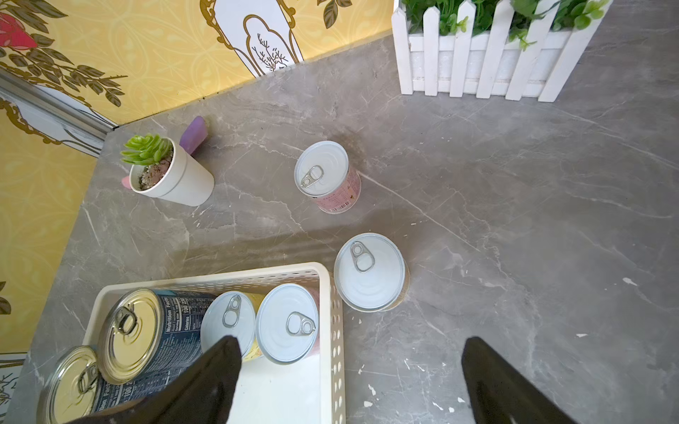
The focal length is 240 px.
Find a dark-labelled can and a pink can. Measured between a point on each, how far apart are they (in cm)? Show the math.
Dark-labelled can: at (149, 336), depth ≈ 24.6 cm
Pink can: at (326, 177), depth ≈ 30.5 cm
Difference across the image ≈ 24.1 cm
Depth difference = 30.5 - 24.6 = 5.9 cm
Distance = √(difference across the image² + depth difference²) = √(24.1² + 5.9²) = 24.8 cm
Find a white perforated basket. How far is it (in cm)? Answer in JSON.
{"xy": [295, 393], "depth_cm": 28.9}
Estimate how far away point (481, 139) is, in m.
0.325
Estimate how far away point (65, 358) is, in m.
0.266
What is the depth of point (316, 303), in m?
0.255
